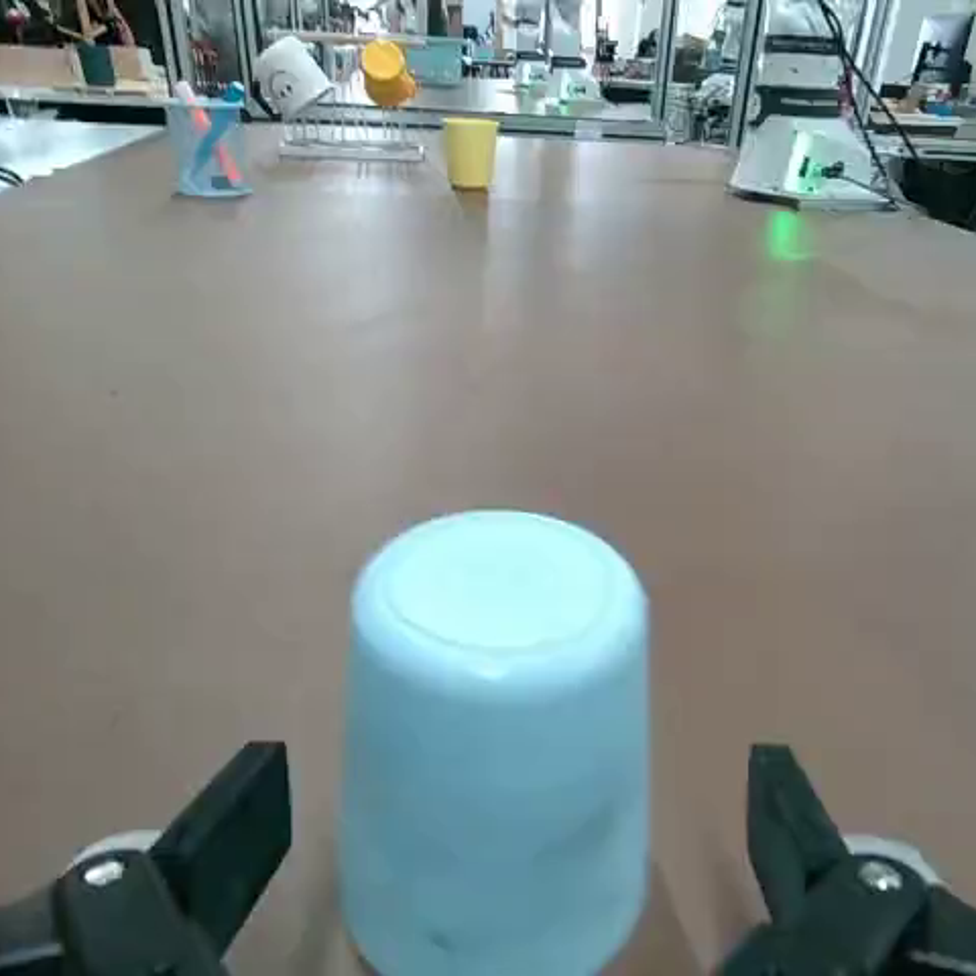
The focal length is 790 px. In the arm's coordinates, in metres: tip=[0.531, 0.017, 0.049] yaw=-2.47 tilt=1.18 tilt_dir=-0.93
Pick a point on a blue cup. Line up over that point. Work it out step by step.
Blue cup: pixel (501, 737)
Where the gripper would land: (523, 755)
Gap right in the picture ≈ -0.004 m
Gap up in the picture ≈ -0.011 m, after correcting for the viewing angle (in raw pixels, the point is above the landing spot)
Picture right, in the arm's axes = (cos(yaw), sin(yaw)) = (cos(-2.47), sin(-2.47)) = (-0.783, -0.622)
Picture up, in the arm's axes = (-sin(yaw), cos(yaw)) = (0.622, -0.783)
Move = gap right × picture right + gap up × picture up = -0.004 × (-0.783, -0.622) + (-0.011) × (0.622, -0.783) = (-0.004, 0.011) m
New position = tip + move = (0.531, 0.017) + (-0.004, 0.011) = (0.527, 0.028) m
Length of the move = √((-0.004)² + 0.011²) = 0.012 m
Lined up to begin with (within 0.02 m)? 0.012 < 0.02, so yes
